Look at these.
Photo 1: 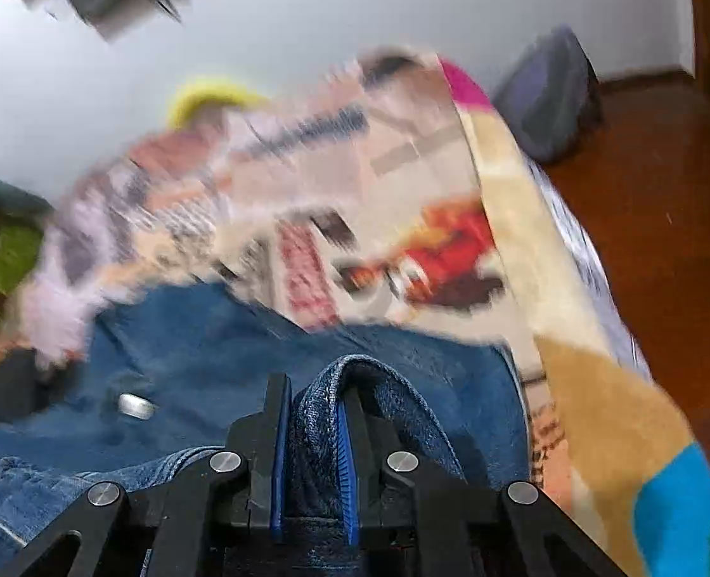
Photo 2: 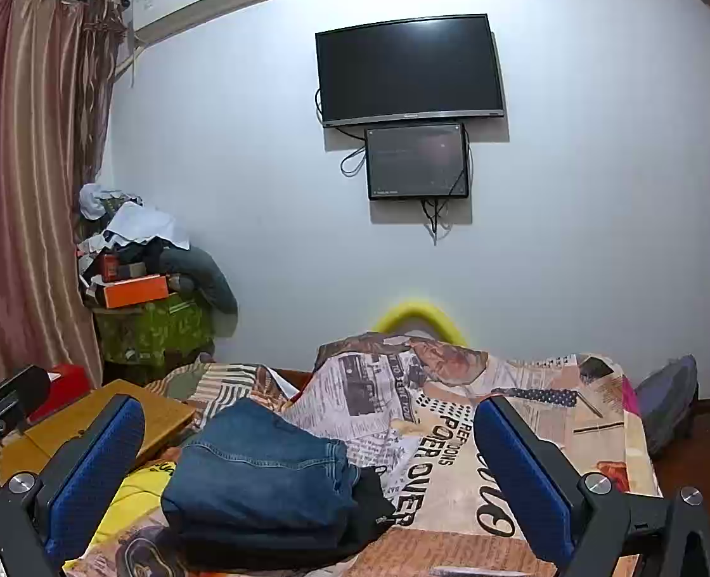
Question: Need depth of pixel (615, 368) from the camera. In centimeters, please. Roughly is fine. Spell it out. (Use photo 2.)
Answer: seventy-seven centimetres

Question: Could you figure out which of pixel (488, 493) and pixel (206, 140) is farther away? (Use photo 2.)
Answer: pixel (206, 140)

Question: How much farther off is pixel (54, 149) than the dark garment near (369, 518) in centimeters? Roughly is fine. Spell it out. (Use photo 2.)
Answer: ninety-five centimetres

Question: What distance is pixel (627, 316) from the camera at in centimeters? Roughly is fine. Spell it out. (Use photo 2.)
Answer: one hundred thirty-six centimetres

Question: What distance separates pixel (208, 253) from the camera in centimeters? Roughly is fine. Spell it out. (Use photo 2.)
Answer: one hundred eighty-two centimetres

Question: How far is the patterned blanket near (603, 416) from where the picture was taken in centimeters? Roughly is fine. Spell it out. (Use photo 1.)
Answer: nineteen centimetres

